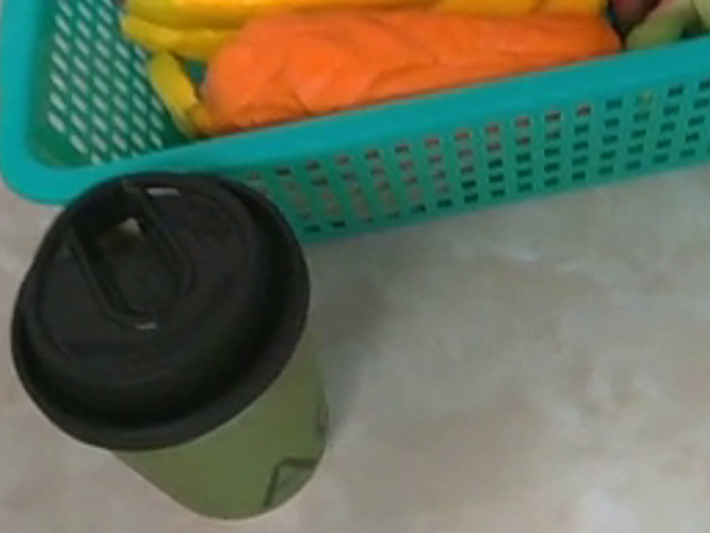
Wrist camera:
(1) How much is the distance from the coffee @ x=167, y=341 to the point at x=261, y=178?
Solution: Roughly 102 mm.
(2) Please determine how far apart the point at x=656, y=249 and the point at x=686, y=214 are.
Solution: Roughly 21 mm.
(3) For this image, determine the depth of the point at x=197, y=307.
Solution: Roughly 299 mm.
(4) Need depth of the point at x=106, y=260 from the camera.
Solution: Roughly 318 mm.
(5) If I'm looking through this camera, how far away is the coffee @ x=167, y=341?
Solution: Roughly 296 mm.
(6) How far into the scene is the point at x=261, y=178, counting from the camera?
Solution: Roughly 382 mm.
